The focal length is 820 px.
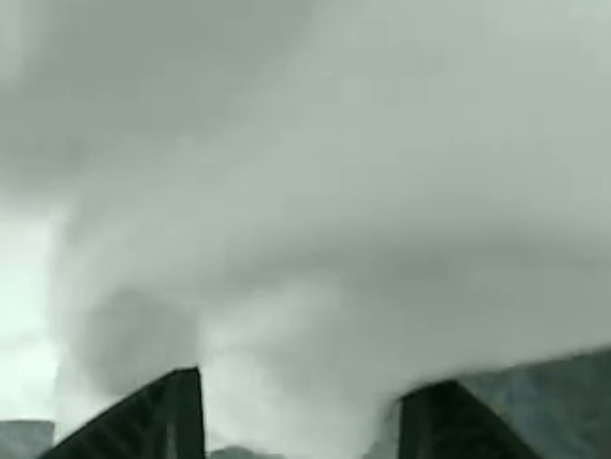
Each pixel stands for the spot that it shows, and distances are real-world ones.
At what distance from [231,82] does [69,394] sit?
7.1cm

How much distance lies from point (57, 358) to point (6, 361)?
1.1 cm

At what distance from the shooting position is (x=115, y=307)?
0.16 m

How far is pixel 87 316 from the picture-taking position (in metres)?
0.16

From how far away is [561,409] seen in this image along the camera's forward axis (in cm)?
17.5

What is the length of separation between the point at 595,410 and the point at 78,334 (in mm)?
109

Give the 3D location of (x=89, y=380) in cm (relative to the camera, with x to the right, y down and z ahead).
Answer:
(-4.4, 3.1, 16.4)

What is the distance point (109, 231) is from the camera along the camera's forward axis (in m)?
0.16

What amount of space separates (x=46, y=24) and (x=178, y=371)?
67mm

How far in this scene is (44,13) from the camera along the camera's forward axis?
0.15 metres

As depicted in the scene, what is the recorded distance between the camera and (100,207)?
15.7 cm

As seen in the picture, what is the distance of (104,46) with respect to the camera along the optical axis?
149 mm

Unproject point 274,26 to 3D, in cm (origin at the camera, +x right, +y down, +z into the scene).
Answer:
(-0.6, -3.7, 15.1)

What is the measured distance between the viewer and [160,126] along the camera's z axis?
0.15 metres

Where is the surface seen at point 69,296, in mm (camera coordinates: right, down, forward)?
(-47, 13, 161)

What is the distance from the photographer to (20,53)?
0.15 m
